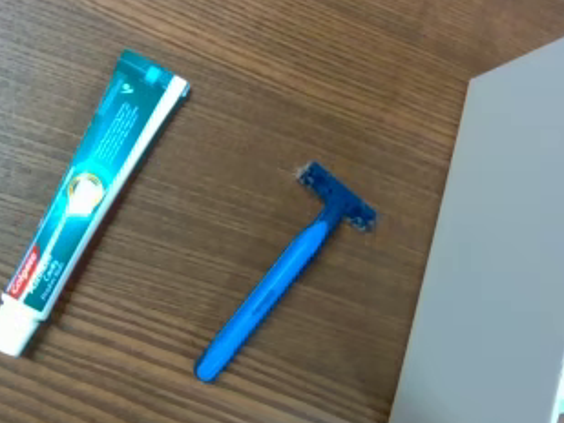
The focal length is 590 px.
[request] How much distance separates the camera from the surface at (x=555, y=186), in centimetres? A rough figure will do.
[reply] Roughly 23 cm.
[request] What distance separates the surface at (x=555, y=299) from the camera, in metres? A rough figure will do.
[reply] Roughly 0.22 m.
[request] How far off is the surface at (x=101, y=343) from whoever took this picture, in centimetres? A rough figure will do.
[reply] Roughly 26 cm.
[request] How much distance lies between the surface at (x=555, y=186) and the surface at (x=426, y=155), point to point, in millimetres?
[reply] Roughly 83 mm.
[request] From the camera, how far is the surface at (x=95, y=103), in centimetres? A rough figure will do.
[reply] Roughly 26 cm.
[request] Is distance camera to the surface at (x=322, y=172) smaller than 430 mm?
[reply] Yes.
